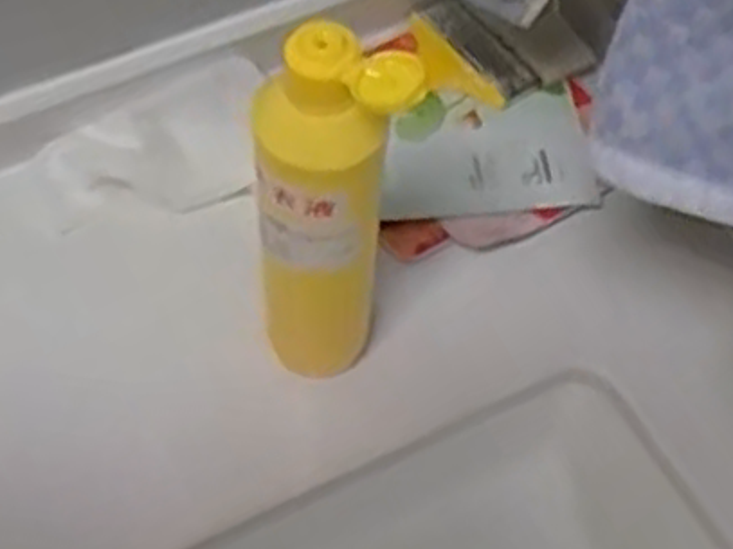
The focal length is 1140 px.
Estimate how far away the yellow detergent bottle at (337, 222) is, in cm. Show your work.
Endpoints: (353, 34), (278, 363)
True size ≈ 14.4 cm
Size in pixels = √((353 - 278)² + (363 - 34)²) = 337 px
Distance from the camera = focal length · true size / size in pixels = 1140 · 14.4 / 337 = 48.7 cm
